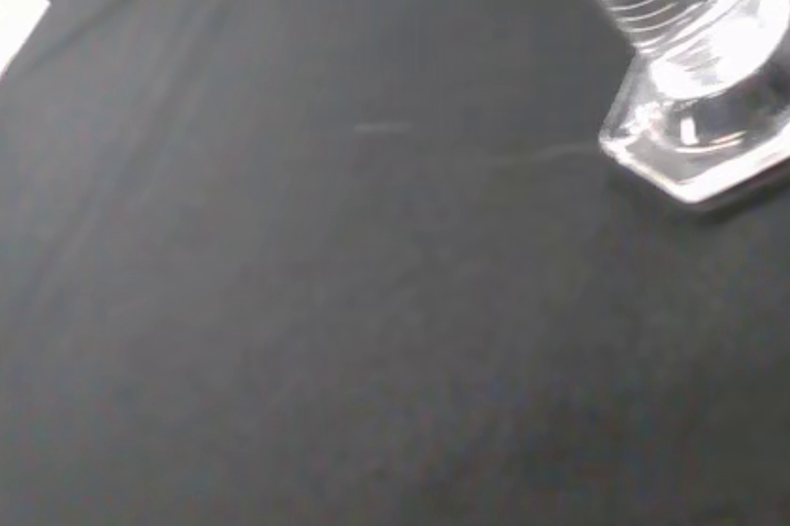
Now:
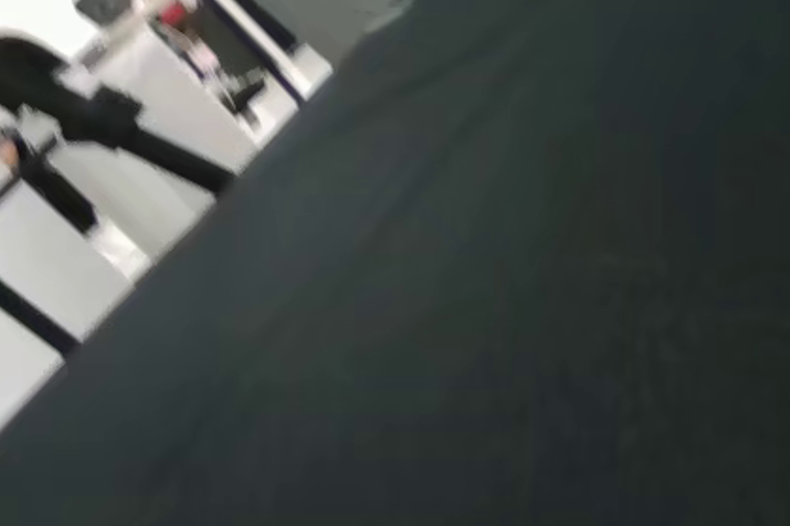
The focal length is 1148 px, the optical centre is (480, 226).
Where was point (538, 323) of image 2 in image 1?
[308, 180]
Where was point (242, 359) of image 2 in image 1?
[41, 253]
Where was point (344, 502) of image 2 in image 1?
[161, 355]
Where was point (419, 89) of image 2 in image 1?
out of view
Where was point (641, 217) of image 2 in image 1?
[384, 78]
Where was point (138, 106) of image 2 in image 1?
out of view
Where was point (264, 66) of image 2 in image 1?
out of view
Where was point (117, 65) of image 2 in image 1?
out of view
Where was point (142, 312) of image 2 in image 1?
out of view
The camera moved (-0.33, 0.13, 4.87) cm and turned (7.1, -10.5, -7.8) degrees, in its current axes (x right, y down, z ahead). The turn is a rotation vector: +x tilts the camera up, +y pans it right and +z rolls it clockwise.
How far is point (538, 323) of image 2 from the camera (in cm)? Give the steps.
Same point in image 1: (308, 180)
Lens distortion: small
Without the rotation = (308, 180) rotated by (-7.1, 10.5, 7.8) degrees = (517, 314)
Shift in x = 517 - 538 = -21 px
Pixels from centre = 517 - 480 = 37 px
Depth = (focal length × move right - pixels from centre × move ahead) / shift = (1148 × (-0.33) - 37 × 4.87) / (-21) = (-378.84 - 180.19) / (-21) = -559.03 / (-21) = 26.6 cm
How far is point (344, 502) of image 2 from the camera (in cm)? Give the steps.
Same point in image 1: (161, 355)
Lens distortion: small
Without the rotation = (161, 355) rotated by (-7.1, 10.5, 7.8) degrees = (351, 465)
Shift in y = 465 - 502 = -37 px
Pixels from centre = 465 - 226 = 239 px
Depth = (focal length × move down - pixels from centre × move ahead) / shift = (1148 × 0.13 - 239 × 4.87) / (-37) = (149.24 - 1163.93) / (-37) = -1014.69 / (-37) = 27.4 cm
